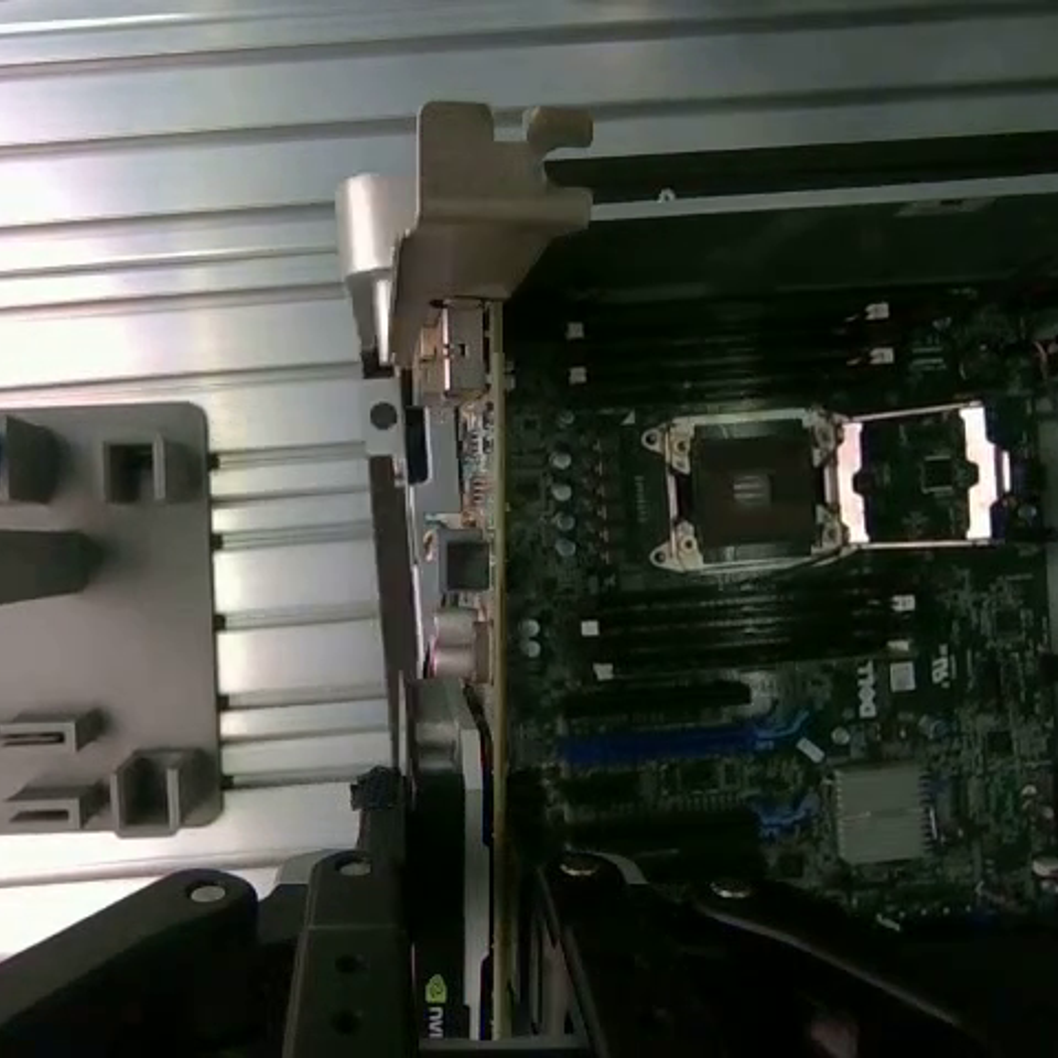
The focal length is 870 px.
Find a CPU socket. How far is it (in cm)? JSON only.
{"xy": [754, 483], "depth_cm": 41.1}
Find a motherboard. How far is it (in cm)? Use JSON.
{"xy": [779, 633], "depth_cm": 41.2}
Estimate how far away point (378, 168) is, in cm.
42.6
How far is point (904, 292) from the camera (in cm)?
40.7
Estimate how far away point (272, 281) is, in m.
0.427
